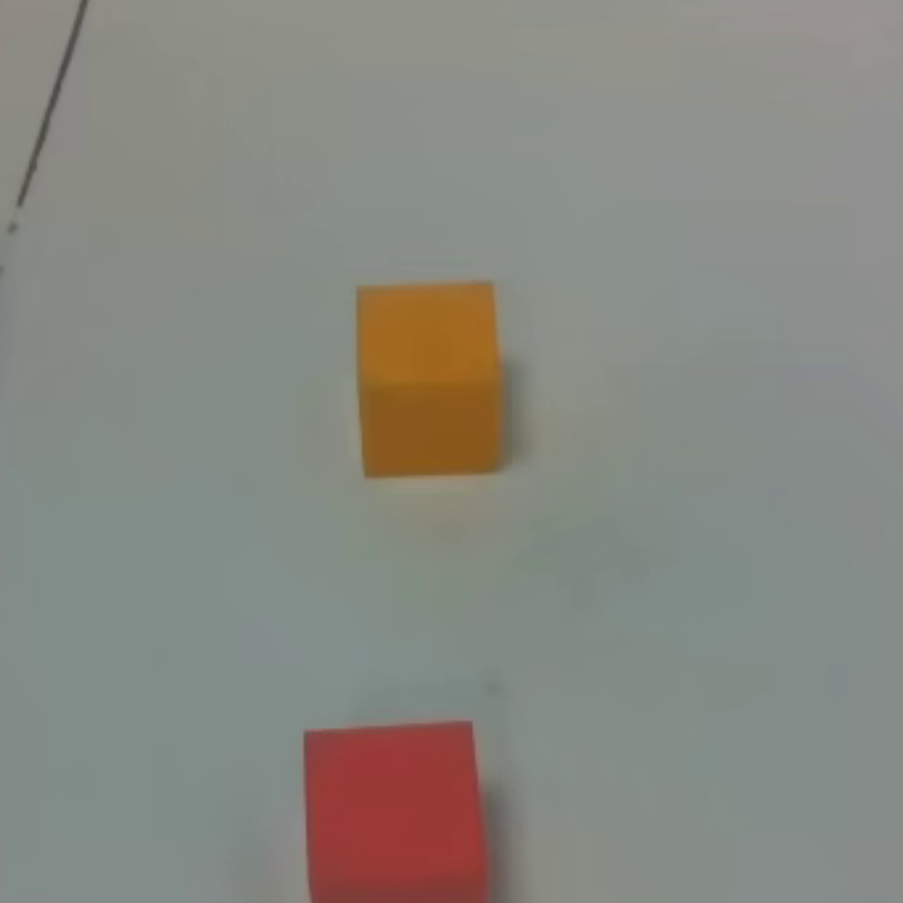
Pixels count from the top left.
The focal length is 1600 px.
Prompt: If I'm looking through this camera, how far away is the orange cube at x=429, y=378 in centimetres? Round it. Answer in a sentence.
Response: Its depth is about 43 centimetres.

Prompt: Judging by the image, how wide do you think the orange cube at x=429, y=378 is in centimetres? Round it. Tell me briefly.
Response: Around 4 centimetres, I'd say.

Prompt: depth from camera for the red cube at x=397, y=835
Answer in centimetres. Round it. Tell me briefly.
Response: Roughly 35 centimetres from the viewpoint.

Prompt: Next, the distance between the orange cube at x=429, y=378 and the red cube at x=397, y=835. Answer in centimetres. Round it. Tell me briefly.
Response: roughly 14 centimetres

